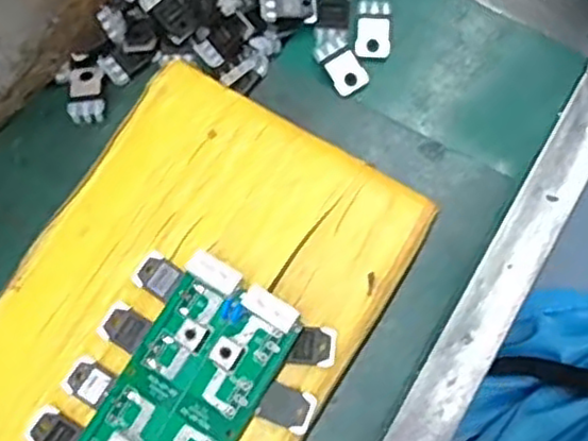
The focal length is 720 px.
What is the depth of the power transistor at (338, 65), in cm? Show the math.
Opposite edges: (316, 39), (351, 95)
Real size: about 3.1 cm
Apparent size = sqrt((351 - 316)^2 + (95 - 39)^2) = 66 px
Distance = focal length * real size / apparent size = 720 * 3.1 / 66 = 33.8 cm
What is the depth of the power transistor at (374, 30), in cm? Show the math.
Opposite edges: (375, 0), (372, 60)
Real size: about 2.8 cm
Apparent size = sqrt((375 - 372)^2 + (60 - 0)^2) = 60 px
Distance = focal length * real size / apparent size = 720 * 2.8 / 60 = 33.6 cm
